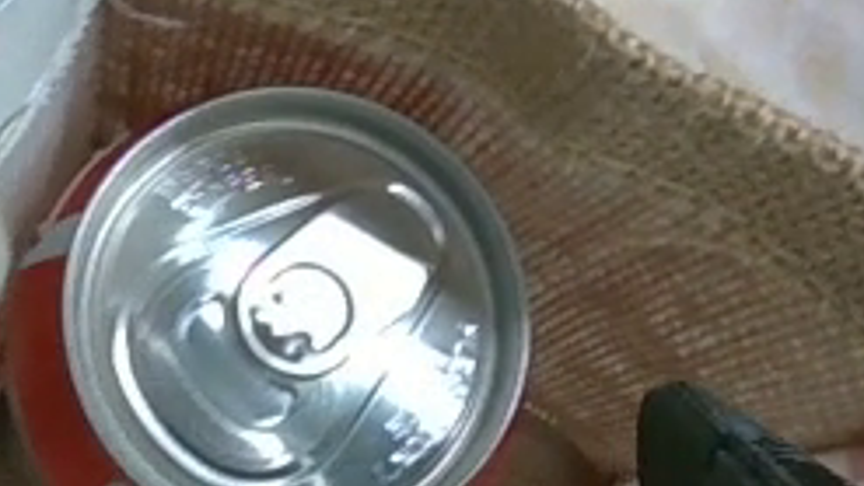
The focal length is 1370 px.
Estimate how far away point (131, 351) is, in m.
0.148
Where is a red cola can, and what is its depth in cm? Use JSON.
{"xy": [267, 309], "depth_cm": 15.2}
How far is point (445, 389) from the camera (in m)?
0.155
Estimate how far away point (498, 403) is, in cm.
15.6
